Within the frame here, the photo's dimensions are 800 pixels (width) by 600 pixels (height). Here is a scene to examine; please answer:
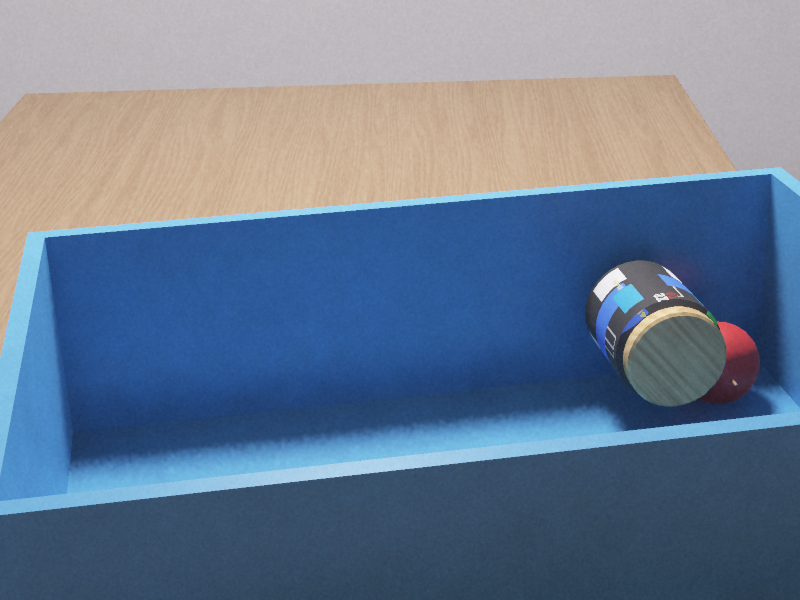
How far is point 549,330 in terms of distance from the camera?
114.9cm

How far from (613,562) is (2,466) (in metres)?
0.336

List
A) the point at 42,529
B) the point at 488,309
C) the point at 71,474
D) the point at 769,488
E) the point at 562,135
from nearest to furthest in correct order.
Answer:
the point at 42,529 → the point at 769,488 → the point at 71,474 → the point at 488,309 → the point at 562,135

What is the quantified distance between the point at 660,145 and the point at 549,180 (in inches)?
7.47

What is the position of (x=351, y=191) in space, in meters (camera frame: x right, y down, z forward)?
(-0.056, -0.126, 1.621)

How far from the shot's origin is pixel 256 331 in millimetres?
1107

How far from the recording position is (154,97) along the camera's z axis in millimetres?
2012

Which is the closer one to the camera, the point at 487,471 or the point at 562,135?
the point at 487,471

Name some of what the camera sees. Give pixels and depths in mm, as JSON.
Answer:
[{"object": "jar", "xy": [655, 333], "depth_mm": 1013}]

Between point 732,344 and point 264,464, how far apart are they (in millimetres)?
374

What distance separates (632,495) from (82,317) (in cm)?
49.9

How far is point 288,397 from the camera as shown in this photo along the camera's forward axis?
1135 mm

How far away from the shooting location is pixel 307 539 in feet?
2.410

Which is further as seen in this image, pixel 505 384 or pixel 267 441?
pixel 505 384

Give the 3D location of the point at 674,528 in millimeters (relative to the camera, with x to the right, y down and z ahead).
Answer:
(151, 126, 771)

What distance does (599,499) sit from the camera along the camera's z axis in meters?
0.755

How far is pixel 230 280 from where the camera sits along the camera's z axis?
1086 millimetres

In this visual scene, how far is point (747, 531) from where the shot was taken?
780 millimetres
